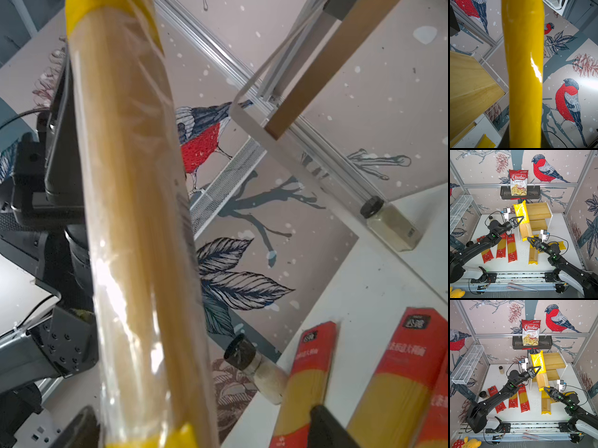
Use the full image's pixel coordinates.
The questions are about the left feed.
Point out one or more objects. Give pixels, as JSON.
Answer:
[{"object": "pack", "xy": [139, 206]}]

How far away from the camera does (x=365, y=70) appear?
669 millimetres

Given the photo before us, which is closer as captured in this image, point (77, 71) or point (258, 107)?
point (77, 71)

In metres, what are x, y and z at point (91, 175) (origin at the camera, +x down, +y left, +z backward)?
(-0.011, 0.033, -0.076)

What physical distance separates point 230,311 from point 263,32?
61.7 centimetres

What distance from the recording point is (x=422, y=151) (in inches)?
28.09

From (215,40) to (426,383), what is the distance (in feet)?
2.696

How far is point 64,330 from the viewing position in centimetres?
25.7

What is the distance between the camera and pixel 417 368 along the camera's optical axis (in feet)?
1.272

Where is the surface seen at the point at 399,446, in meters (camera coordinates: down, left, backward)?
(0.225, -0.186, -0.345)

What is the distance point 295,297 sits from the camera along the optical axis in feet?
2.734

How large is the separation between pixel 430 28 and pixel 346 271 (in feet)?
1.484

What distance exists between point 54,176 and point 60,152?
0.013 m

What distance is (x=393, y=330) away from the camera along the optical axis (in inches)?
19.78

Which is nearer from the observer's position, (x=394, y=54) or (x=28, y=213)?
(x=28, y=213)

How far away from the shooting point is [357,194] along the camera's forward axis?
903 millimetres

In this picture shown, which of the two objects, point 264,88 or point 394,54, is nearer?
point 394,54

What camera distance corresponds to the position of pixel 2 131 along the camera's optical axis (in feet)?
2.422
